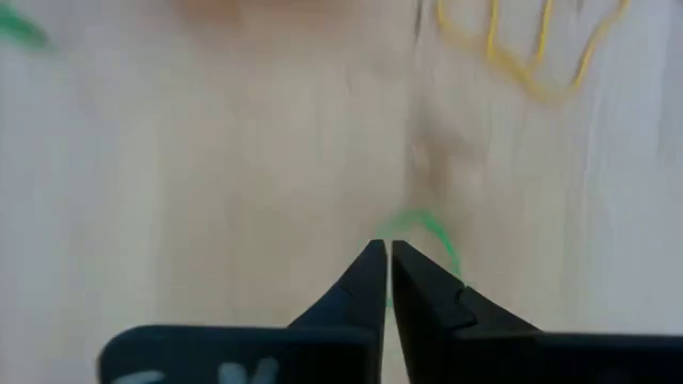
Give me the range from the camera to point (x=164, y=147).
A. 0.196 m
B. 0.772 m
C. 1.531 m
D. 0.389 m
A.
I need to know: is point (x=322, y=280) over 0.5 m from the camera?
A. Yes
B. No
B.
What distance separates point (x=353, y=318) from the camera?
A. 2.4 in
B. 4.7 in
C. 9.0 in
A.
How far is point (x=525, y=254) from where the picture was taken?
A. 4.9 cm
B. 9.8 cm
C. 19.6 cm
C.
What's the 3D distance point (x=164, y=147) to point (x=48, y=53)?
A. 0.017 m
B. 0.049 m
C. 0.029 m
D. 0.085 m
D.
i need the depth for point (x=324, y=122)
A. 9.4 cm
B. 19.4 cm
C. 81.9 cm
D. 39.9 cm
B.
